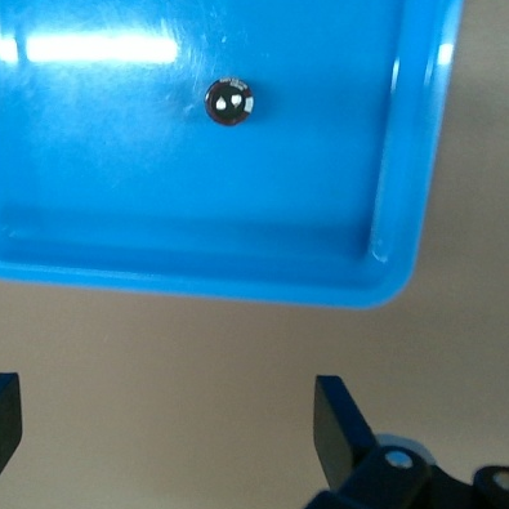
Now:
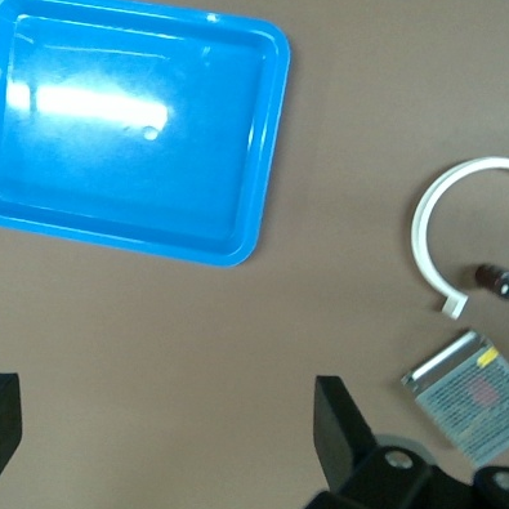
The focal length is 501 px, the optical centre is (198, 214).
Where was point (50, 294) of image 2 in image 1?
[102, 358]
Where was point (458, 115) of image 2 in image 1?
out of view
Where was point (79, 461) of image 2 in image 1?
out of view
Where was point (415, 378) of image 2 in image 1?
out of view
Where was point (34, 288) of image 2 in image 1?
[77, 351]
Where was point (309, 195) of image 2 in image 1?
[482, 184]
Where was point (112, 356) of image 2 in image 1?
[199, 429]
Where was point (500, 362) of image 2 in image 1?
out of view
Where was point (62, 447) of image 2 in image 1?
out of view
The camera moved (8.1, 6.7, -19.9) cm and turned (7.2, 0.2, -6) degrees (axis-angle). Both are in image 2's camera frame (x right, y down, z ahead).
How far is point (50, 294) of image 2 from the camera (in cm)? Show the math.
Same point in image 1: (102, 358)
Lens distortion: small
Without the rotation = (102, 358) rotated by (-7.2, -0.2, 6) degrees = (77, 417)
Disparity in y = 417 - 294 = 123 px
Pixels from centre = 417 - 214 = 203 px
Depth = (focal length × move down - pixels from centre × move ahead) / disparity = (501 × 6.7 - 203 × (-19.9)) / 123 = (3356.7 - (-4039.7)) / 123 = 7396.4 / 123 = 60.1 cm
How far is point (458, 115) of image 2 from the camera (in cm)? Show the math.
Same point in image 1: out of view, so can't triangulate
Estimated depth ≈ 53.9 cm
